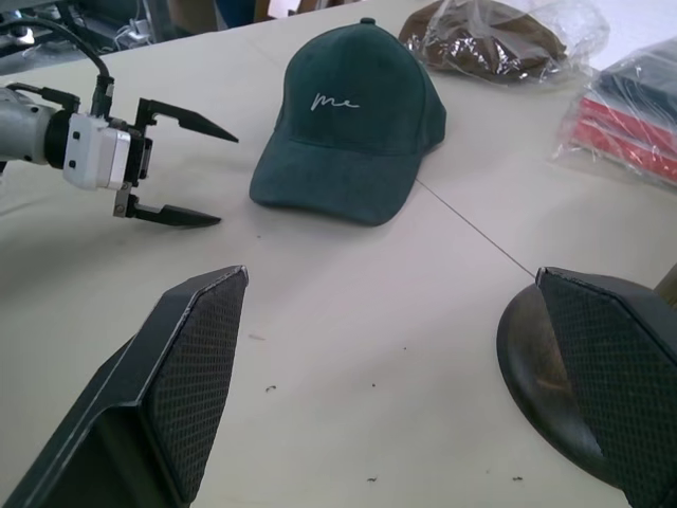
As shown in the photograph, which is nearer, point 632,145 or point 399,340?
point 399,340

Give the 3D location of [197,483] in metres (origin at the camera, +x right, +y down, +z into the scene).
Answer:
(-0.023, 0.039, 0.071)

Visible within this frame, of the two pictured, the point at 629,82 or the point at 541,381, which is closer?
the point at 541,381

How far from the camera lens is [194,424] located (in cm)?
7.0

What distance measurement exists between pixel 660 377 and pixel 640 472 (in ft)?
0.054

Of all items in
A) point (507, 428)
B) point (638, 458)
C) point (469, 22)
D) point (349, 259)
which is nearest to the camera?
point (638, 458)

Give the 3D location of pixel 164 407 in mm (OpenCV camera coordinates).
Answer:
(-25, 23, 61)

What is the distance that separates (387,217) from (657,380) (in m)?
0.330

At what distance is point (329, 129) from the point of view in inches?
15.70

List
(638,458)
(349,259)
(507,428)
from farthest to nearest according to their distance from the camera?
(349,259) > (507,428) > (638,458)

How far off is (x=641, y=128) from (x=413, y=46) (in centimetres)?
31.4

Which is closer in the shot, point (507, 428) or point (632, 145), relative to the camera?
point (507, 428)

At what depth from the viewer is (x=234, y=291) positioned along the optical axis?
93 mm

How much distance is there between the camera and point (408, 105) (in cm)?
41.7

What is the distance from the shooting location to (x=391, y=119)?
413 mm

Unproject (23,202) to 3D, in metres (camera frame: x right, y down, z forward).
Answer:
(-0.299, -0.050, 0.399)

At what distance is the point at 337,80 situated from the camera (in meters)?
0.392

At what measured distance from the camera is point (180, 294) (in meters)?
0.077

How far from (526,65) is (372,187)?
0.331m

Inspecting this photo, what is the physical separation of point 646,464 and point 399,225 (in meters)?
0.330

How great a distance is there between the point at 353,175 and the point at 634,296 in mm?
337

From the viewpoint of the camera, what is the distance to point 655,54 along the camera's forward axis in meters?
0.507

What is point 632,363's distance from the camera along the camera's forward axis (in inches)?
2.68
